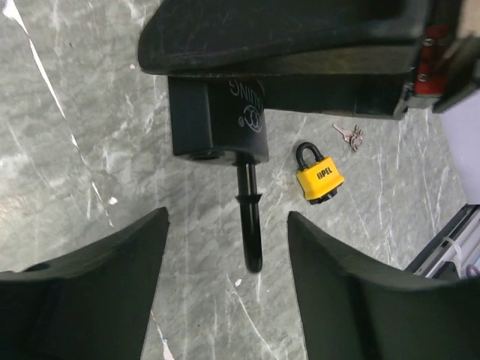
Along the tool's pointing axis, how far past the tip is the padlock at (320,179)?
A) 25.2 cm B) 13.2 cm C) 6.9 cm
B

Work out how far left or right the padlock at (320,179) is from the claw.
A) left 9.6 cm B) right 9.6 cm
B

